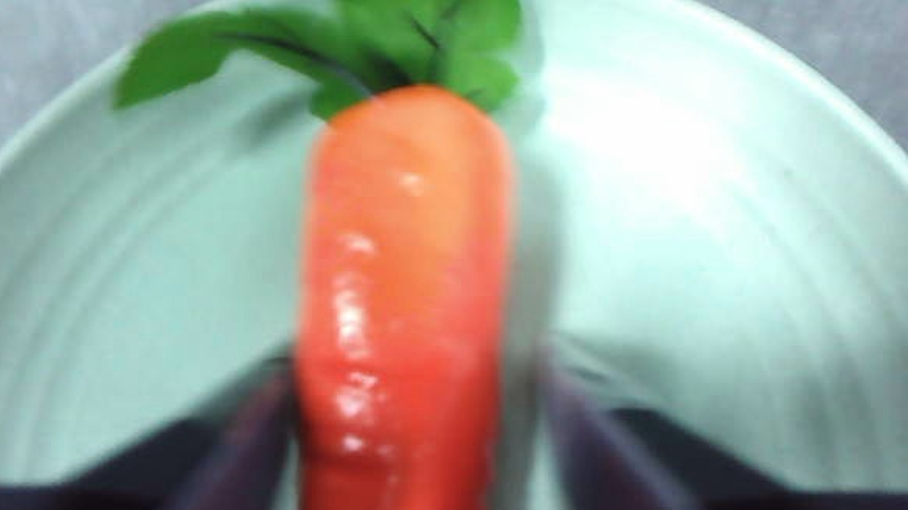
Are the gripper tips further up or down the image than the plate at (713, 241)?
Down.
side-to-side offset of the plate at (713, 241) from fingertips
Right 5.8 cm.
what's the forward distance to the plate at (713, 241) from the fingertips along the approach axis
1.4 cm.
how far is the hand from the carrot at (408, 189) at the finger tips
3.7 cm.
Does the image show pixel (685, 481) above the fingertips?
No.
